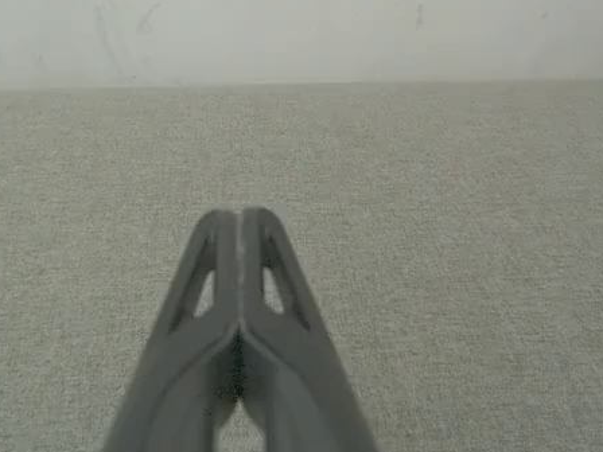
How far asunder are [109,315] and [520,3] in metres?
0.46

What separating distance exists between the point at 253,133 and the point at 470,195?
0.12 metres

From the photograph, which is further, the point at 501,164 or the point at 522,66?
the point at 522,66

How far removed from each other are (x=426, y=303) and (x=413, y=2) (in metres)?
0.36

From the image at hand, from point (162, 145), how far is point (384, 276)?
0.15m

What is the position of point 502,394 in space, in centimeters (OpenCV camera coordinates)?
(6.8, 5.7, 23.9)

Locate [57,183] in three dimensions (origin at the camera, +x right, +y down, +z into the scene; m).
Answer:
(-0.123, -0.020, 0.327)

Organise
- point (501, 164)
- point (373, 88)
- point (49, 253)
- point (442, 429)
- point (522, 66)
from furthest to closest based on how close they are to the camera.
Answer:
point (522, 66) > point (373, 88) > point (501, 164) > point (49, 253) > point (442, 429)

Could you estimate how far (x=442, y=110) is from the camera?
39.9cm

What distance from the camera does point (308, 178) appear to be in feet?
1.09

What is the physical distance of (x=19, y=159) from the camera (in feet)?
1.14

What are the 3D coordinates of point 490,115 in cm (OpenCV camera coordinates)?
(11.2, -6.6, 39.8)

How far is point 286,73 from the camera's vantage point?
582 millimetres

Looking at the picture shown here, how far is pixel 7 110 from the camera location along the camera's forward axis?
398 mm

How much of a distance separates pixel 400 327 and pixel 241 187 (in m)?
0.11

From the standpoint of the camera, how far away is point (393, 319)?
0.26m

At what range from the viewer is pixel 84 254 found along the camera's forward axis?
0.29 metres

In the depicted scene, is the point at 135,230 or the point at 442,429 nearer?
the point at 442,429

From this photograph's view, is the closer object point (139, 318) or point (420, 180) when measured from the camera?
point (139, 318)

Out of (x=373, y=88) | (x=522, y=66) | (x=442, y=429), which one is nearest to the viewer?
(x=442, y=429)

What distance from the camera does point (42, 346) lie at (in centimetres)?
24.8

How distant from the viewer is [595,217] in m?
0.32
